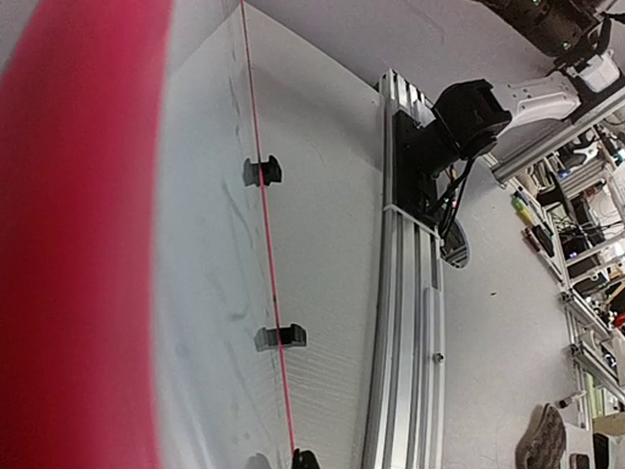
nearest pick (the spot at <291, 327>, the spot at <547, 203>): The spot at <291, 327>
depth offset the spot at <311, 72> relative to the spot at <127, 9>: 24 cm
spatial distance the spot at <291, 327> to the spot at <311, 72>: 38 cm
the spot at <523, 314> depth (from camera): 59 cm
real distance the spot at <225, 128> to the spot at <16, 231>: 22 cm
the spot at <225, 128> depth estimate: 37 cm
